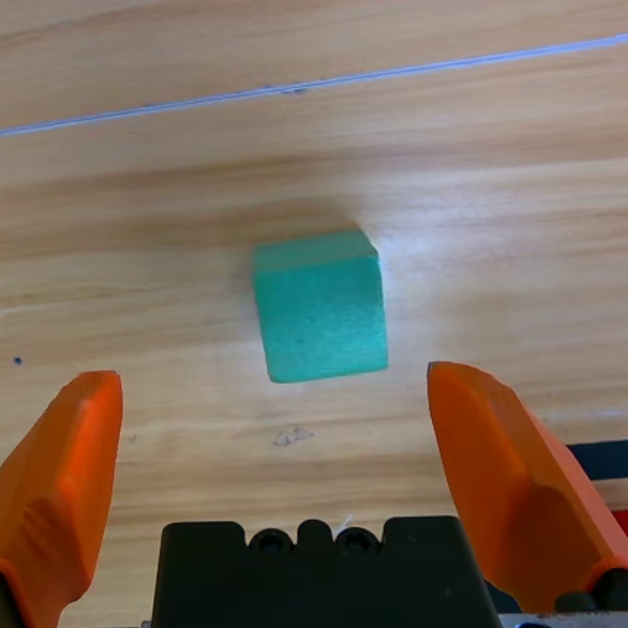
Q1. What's the grasp width for the green cube located at (318, 284)?
A1. 0.039 m

Q2. distance camera the green cube located at (318, 284)
A2. 0.182 m

